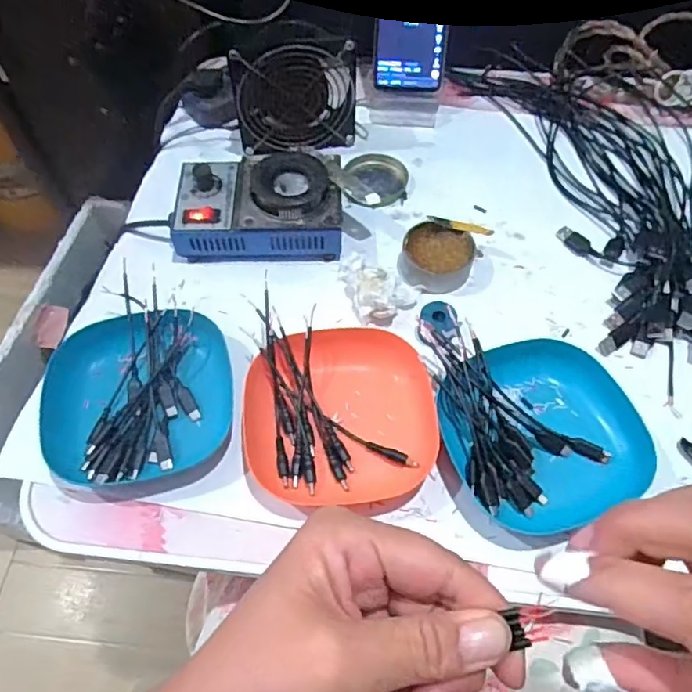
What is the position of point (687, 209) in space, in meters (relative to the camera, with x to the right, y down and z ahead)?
(0.325, -0.130, 0.552)

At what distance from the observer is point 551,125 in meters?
0.626

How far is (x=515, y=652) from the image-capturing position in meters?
0.194

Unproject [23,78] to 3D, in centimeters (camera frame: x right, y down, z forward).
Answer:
(-43.9, -36.4, 79.3)

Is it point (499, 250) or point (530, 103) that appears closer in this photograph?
point (499, 250)

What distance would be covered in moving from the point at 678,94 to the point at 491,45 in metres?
0.208

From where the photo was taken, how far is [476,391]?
44.1 cm

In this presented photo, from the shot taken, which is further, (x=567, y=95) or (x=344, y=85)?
(x=567, y=95)

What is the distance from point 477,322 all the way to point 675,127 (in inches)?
13.42

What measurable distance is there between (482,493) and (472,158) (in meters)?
0.360

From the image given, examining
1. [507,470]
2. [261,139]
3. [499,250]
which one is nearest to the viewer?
[507,470]

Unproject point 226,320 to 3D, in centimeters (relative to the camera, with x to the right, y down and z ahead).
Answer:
(-10.2, -2.2, 49.7)

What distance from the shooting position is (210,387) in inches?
18.04

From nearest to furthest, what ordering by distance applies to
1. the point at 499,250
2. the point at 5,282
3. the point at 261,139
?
1. the point at 499,250
2. the point at 261,139
3. the point at 5,282

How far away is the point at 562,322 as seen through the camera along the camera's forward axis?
502mm

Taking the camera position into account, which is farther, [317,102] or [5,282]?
[5,282]

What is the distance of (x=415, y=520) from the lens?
40.9 centimetres

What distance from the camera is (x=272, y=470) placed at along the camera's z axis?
416 mm

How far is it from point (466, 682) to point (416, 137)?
550 millimetres

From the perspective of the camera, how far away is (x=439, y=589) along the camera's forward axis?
202 mm

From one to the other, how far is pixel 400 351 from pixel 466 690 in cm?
28.1

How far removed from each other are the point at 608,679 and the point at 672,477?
296 millimetres

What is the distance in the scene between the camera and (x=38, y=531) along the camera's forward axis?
41.0 cm
